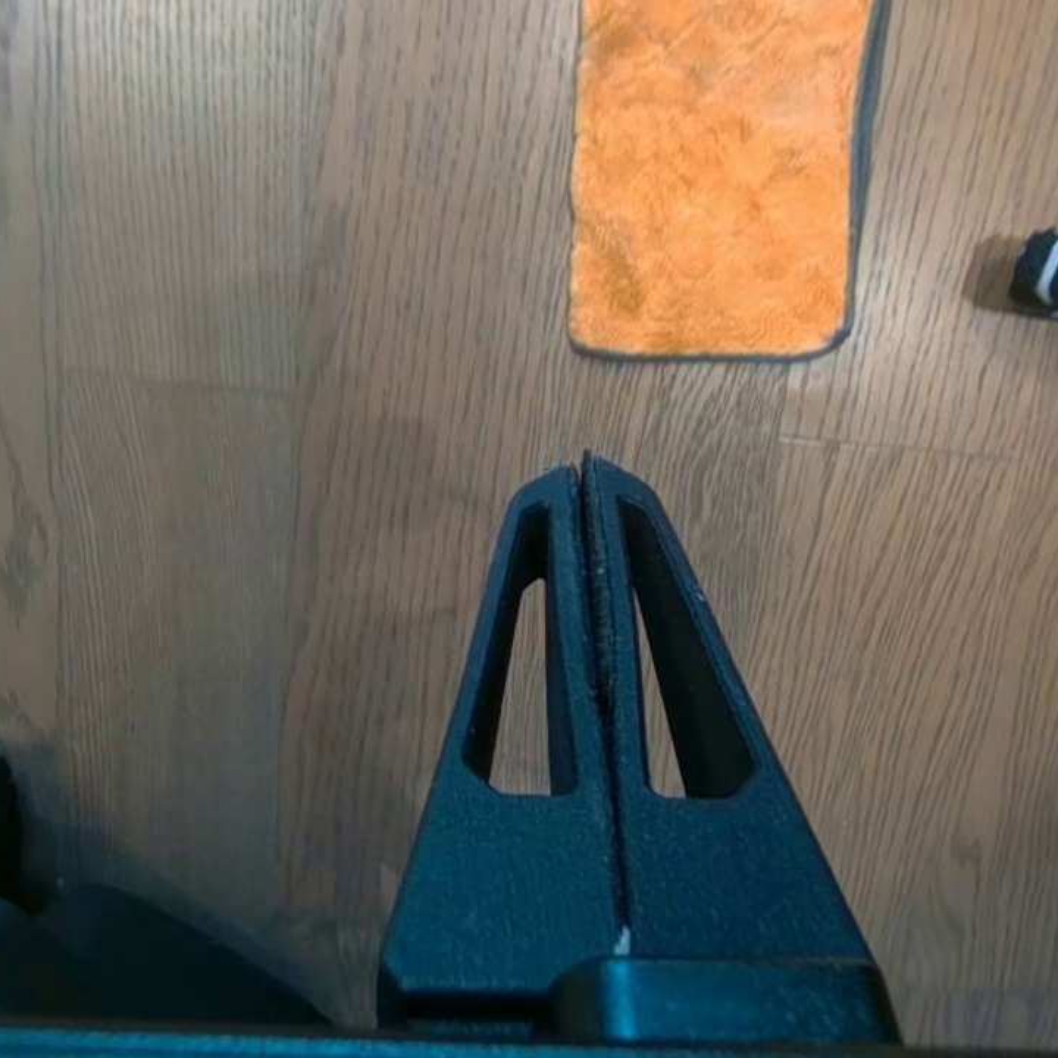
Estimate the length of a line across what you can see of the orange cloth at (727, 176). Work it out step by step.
Actual size ~ 13.5 cm
Endpoints: (573, 168), (852, 183)
Apparent size = sqrt((852 - 573)**2 + (183 - 168)**2) = 279 px
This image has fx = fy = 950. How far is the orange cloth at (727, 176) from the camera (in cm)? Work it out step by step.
Distance = focal length * actual size / apparent size = 950 * 13.5 / 279 = 46.0 cm
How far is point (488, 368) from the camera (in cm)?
48.8
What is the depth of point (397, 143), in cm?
46.8
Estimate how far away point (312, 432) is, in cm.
49.9
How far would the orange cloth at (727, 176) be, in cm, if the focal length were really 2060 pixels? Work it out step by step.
Distance = focal length * actual size / apparent size = 2060 * 13.5 / 279 = 99.7 cm
